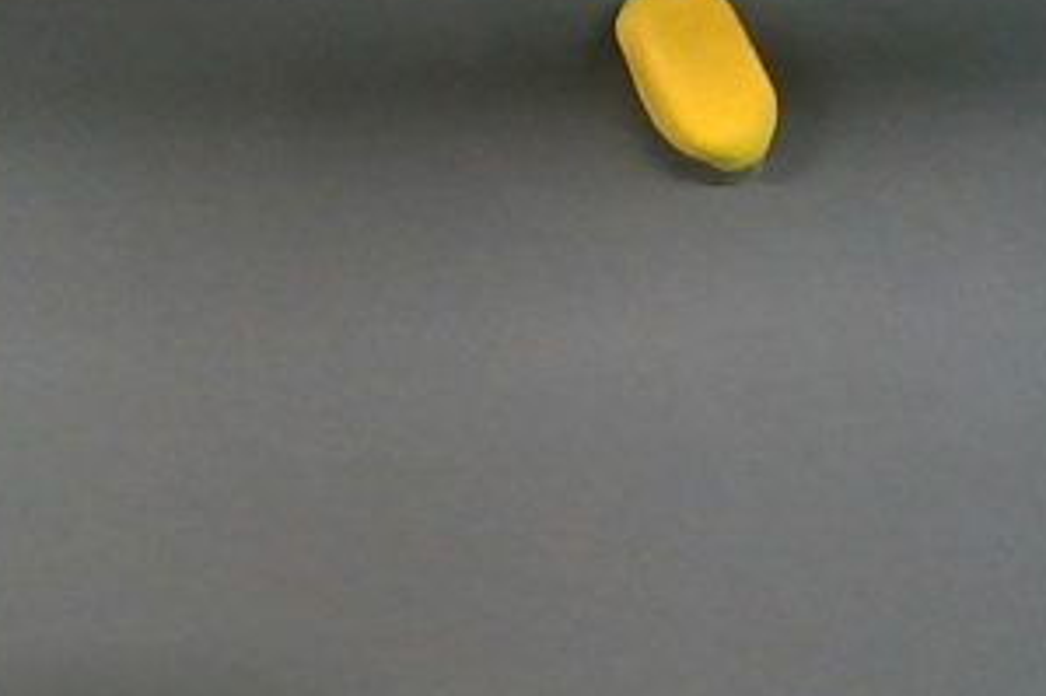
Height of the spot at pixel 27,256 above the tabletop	0.00 m.
